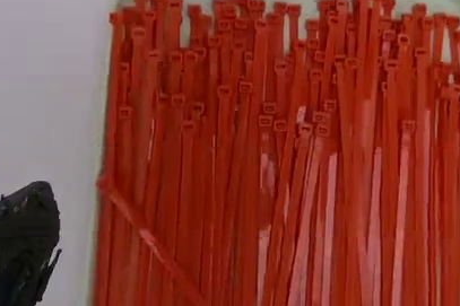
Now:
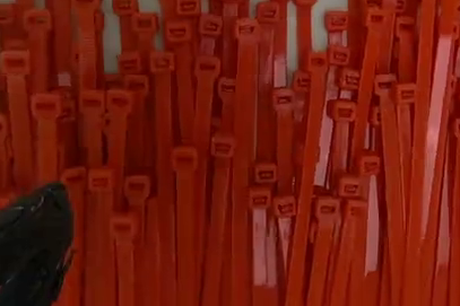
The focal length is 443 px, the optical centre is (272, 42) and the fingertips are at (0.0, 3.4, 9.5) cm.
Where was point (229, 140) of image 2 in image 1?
[249, 83]
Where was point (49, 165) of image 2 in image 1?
[150, 90]
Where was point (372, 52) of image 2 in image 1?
[332, 42]
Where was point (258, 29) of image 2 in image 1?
[267, 27]
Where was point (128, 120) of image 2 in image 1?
[194, 68]
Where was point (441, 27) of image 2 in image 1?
[371, 29]
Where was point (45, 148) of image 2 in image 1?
[150, 79]
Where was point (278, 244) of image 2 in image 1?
[276, 148]
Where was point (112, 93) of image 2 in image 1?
[186, 53]
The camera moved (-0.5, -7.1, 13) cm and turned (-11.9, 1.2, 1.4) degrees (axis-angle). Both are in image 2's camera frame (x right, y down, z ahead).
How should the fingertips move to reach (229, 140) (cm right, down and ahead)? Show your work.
In image 1: (249, 83)
Lens distortion: small
Corrected for the turn = (249, 83) rotated by (11.9, -1.2, -1.4) degrees = (239, -9)
Disparity in y = -9 - 140 = -149 px
Pixels from centre = -9 - 42 = -51 px
Depth = (focal length · move down - pixels from centre · move ahead) / disparity = (443 · (-7.1) - (-51) · 13) / (-149) = (-3145.3 - (-663)) / (-149) = -2482.3 / (-149) = 16.7 cm
Right of the camera = (x - centre x) · depth / focal length = (229 - 272) · 16.7 / 443 = -1.6 cm
Down from the camera = (y - centre y) · depth / focal length = (140 - 42) · 16.7 / 443 = 3.7 cm
From the fingertips = (right, down, depth) - fingertips = (-1.6, 3.7, 16.7) - (0.0, 3.4, 9.5) = (-1.6, 0.3, 7.2) cm
Between the fingers? no
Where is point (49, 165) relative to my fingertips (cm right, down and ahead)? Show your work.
In image 1: (150, 90)
Lens distortion: small
Corrected for the turn = (150, 90) rotated by (11.9, -1.2, -1.4) degrees = (140, 1)
Disparity in y = 1 - 165 = -164 px
Pixels from centre = 1 - 42 = -41 px
Depth = (focal length · move down - pixels from centre · move ahead) / disparity = (443 · (-7.1) - (-41) · 13) / (-164) = (-3145.3 - (-533)) / (-164) = -2612.3 / (-164) = 15.9 cm
Right of the camera = (x - centre x) · depth / focal length = (49 - 272) · 15.9 / 443 = -8.0 cm
Down from the camera = (y - centre y) · depth / focal length = (165 - 42) · 15.9 / 443 = 4.4 cm
From the fingertips = (right, down, depth) - fingertips = (-8.0, 4.4, 15.9) - (0.0, 3.4, 9.5) = (-8.0, 1.0, 6.4) cm
Between the fingers? no
